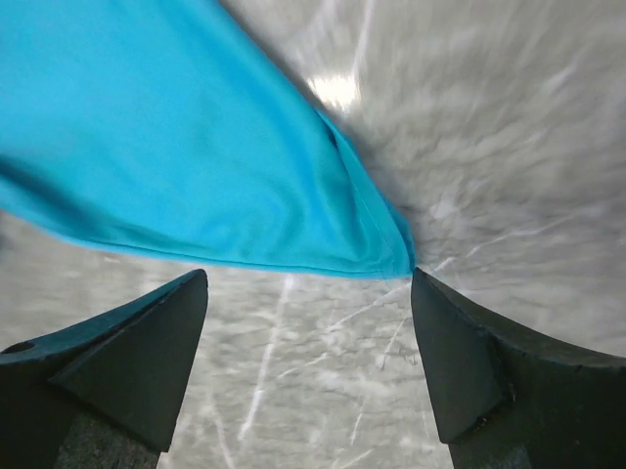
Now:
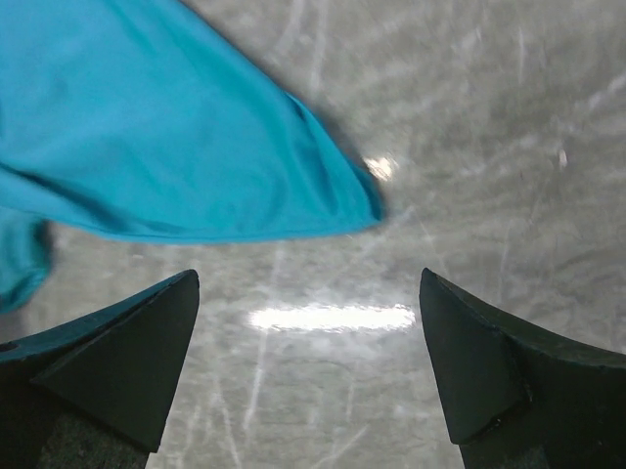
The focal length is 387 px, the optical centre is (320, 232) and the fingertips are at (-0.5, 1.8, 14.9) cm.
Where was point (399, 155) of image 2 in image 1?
[444, 201]
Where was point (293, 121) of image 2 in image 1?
[318, 139]
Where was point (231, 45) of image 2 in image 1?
[240, 27]
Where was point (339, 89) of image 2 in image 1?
[381, 109]
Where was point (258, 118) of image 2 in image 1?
[273, 130]
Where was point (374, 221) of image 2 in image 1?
[408, 272]
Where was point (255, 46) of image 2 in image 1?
[272, 32]
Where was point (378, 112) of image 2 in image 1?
[426, 147]
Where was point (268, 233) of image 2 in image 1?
[280, 264]
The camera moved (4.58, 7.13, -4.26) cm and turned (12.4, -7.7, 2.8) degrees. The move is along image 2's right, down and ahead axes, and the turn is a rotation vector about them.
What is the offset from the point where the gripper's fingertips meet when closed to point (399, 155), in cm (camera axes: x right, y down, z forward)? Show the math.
Match in image 1: (444, 201)
Lens distortion: small
Corrected for the turn = (444, 201) rotated by (-12.4, 7.7, -2.8) degrees = (505, 278)
Disparity in y = 278 − 155 = 123 px
Pixels from centre = 278 − 232 = 46 px
Depth = (focal length × move down − pixels from centre × move ahead) / disparity = (387 × 7.13 − 46 × (-4.26)) / 123 = (2759.31 − (-195.96)) / 123 = 2955.27 / 123 = 24.0 cm
Right of the camera = (x − centre x) × depth / focal length = (399 − 320) × 24.0 / 387 = 4.9 cm
Down from the camera = (y − centre y) × depth / focal length = (155 − 232) × 24.0 / 387 = -4.8 cm
From the fingertips = (right, down, depth) − fingertips = (4.9, -4.8, 24.0) − (-0.5, 1.8, 14.9) = (5.4, -6.6, 9.1) cm
Between the fingers? no
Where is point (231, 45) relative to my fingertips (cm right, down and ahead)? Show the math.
Match in image 1: (240, 27)
Lens distortion: small
Corrected for the turn = (240, 27) rotated by (-12.4, 7.7, -2.8) degrees = (291, 130)
Disparity in y = 130 − 45 = 85 px
Pixels from centre = 130 − 232 = -102 px
Depth = (focal length × move down − pixels from centre × move ahead) / disparity = (387 × 7.13 − (-102) × (-4.26)) / 85 = (2759.31 − 434.52) / 85 = 2324.79 / 85 = 27.4 cm
Right of the camera ≈ -6.4 cm
Down from the camera ≈ -13.4 cm
From the fingertips = (right, down, depth) − fingertips = (-6.4, -13.4, 27.4) − (-0.5, 1.8, 14.9) = (-5.9, -15.2, 12.5) cm
Between the fingers? no
